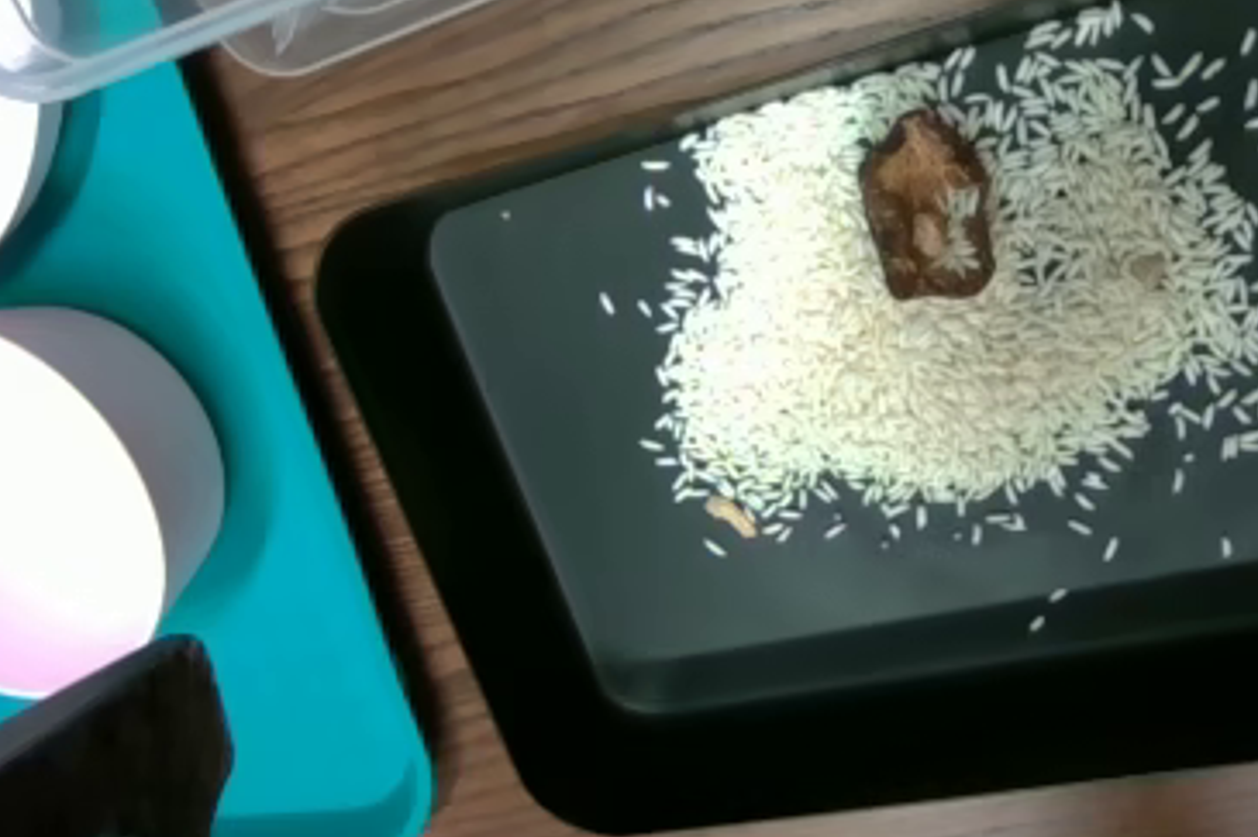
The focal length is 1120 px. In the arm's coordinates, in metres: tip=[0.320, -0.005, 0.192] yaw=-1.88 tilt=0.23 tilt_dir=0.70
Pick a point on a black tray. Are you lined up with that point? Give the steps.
Black tray: at (804, 676)
Spot straight below the gripper: (900, 220)
Gap right in the picture ≈ -0.023 m
Gap up in the picture ≈ -0.145 m
Picture right, in the arm's axes = (cos(yaw), sin(yaw)) = (cos(-1.88), sin(-1.88)) = (-0.304, -0.953)
Picture up, in the arm's axes = (-sin(yaw), cos(yaw)) = (0.953, -0.304)
Move = gap right * picture right + gap up * picture up = -0.023 * (-0.304, -0.953) + (-0.145) * (0.953, -0.304) = (-0.131, 0.066) m
Goal = tip + move = (0.320, -0.005) + (-0.131, 0.066) = (0.189, 0.061) m
Length of the move = sqrt((-0.131)^2 + 0.066^2) = 0.147 m
Lined up (within 0.02 m)? 0.147 >= 0.02, so no
